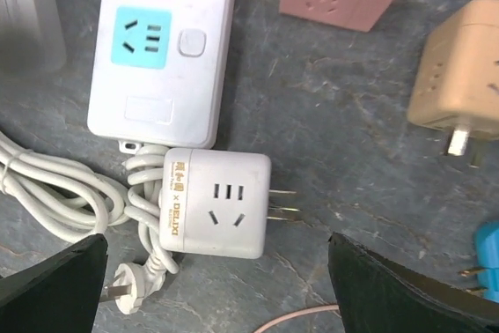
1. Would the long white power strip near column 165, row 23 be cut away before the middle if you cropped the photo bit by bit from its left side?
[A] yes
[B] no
A
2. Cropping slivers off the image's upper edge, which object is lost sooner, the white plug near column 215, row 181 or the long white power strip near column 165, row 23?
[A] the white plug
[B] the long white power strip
B
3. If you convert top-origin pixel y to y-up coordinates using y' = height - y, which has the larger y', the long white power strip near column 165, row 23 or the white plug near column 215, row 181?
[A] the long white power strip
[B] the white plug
A
